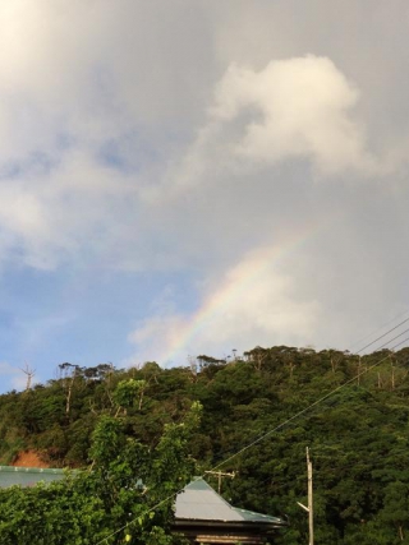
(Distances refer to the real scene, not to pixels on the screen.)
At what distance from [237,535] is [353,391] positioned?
3743cm

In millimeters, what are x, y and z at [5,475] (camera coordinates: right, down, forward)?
(-7579, 7769, 23795)

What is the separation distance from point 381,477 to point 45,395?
33451mm

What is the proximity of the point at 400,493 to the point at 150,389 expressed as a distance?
26425 millimetres

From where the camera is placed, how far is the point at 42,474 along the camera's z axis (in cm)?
2410

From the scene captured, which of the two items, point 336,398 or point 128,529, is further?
point 336,398

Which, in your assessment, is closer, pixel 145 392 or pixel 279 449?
pixel 279 449

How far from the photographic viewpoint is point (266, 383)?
6020 cm

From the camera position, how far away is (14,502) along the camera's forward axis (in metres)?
13.9

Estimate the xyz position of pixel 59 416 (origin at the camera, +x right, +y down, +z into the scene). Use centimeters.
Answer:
(-1346, 1346, 5748)

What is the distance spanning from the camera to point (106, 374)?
6999 cm

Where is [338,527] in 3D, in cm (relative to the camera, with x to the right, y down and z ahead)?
(915, 1748, 4205)

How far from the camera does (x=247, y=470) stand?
45.3m

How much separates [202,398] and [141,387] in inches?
1602

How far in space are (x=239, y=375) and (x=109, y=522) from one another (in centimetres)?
4620

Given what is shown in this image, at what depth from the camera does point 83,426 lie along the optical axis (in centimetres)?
5241

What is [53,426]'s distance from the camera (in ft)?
181

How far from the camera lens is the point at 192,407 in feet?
53.5

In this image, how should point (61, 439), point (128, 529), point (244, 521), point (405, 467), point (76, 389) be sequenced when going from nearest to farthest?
point (128, 529) < point (244, 521) < point (405, 467) < point (61, 439) < point (76, 389)

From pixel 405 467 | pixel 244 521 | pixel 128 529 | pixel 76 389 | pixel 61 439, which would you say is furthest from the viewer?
pixel 76 389

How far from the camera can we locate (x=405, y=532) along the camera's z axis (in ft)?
132

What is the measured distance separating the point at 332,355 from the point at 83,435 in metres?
31.4

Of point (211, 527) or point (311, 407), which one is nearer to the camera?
point (211, 527)
